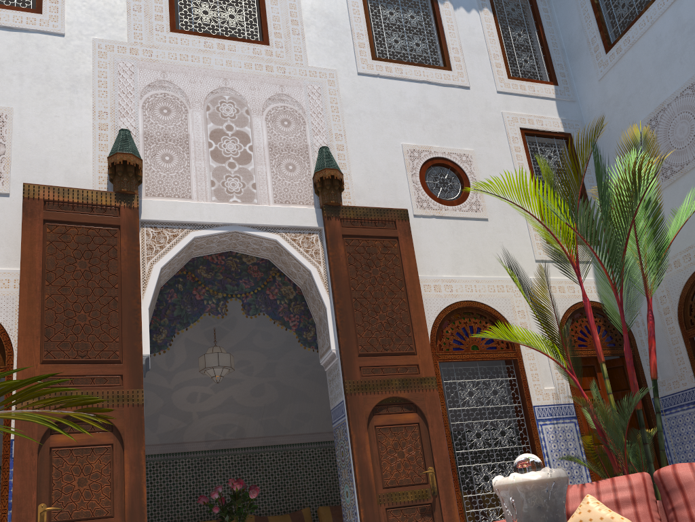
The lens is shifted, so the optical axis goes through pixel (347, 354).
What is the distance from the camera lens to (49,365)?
9.52 ft

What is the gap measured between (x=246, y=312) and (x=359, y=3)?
253cm

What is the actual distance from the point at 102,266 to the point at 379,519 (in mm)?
1996

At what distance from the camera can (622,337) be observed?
420 centimetres

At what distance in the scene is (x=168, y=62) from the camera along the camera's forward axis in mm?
3741

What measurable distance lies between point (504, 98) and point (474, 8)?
33.6 inches

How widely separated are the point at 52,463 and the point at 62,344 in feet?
1.92

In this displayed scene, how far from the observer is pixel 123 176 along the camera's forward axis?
333 cm

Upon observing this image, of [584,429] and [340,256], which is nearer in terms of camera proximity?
[340,256]

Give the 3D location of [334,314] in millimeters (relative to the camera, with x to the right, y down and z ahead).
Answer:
(-79, -242, 3542)

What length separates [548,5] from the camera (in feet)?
16.5

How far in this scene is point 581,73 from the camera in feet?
15.6

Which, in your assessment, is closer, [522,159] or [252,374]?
[522,159]

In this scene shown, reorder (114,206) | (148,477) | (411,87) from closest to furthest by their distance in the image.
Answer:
(114,206), (411,87), (148,477)

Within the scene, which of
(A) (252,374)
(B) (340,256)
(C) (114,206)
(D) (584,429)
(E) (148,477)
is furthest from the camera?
(A) (252,374)

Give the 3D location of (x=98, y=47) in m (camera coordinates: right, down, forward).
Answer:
(-1.52, -1.87, 3.62)

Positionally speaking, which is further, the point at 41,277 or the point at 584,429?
the point at 584,429

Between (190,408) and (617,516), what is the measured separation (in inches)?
155

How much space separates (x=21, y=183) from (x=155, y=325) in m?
1.03

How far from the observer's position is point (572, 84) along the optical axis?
482cm

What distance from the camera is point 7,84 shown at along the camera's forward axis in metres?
3.38

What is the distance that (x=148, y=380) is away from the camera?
539cm

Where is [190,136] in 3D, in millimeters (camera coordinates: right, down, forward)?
(-959, -1334, 3629)
